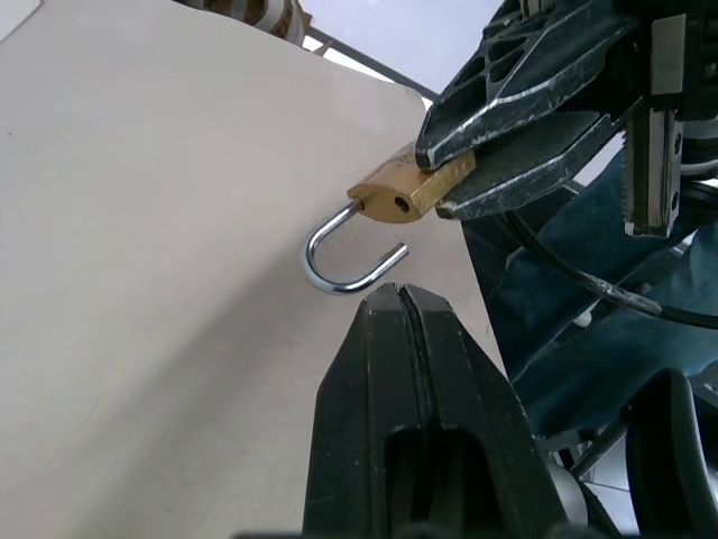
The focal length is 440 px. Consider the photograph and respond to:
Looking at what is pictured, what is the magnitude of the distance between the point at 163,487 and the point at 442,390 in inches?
6.86

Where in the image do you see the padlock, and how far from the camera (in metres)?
[408,191], 0.095 metres

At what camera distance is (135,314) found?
232 millimetres

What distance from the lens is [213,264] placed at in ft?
0.898

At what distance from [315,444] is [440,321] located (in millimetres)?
30

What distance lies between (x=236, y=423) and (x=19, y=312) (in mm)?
117

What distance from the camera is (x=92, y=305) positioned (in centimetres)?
22.6

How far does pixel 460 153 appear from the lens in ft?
0.320

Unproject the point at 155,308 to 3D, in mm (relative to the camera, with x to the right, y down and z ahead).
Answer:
(-111, 19, 239)

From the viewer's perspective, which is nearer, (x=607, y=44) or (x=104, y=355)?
(x=607, y=44)

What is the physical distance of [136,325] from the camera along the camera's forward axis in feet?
0.751

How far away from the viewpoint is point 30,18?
36.2 centimetres

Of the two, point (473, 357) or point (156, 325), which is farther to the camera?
point (156, 325)

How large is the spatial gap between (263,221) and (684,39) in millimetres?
255

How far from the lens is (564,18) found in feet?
0.333

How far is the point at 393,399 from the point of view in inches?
2.47

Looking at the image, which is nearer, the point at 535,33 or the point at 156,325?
the point at 535,33

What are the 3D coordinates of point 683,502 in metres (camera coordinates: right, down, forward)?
(0.266, 0.189, 0.358)
